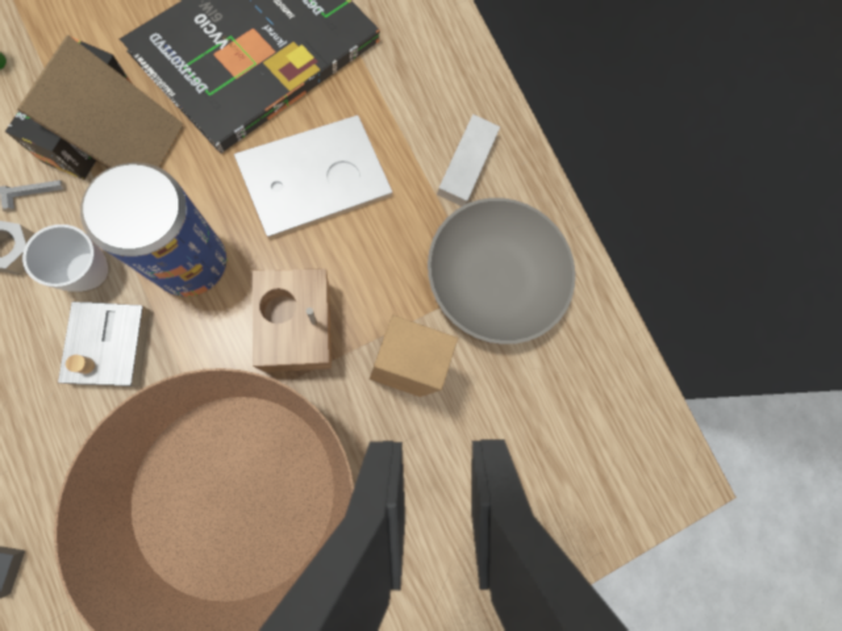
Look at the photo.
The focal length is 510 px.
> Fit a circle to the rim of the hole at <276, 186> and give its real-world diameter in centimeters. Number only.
1
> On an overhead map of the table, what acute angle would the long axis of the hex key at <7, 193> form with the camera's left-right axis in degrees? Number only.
14
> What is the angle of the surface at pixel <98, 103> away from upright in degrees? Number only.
43
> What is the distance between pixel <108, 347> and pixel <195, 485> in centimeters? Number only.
13
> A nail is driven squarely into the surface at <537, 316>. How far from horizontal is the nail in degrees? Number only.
43
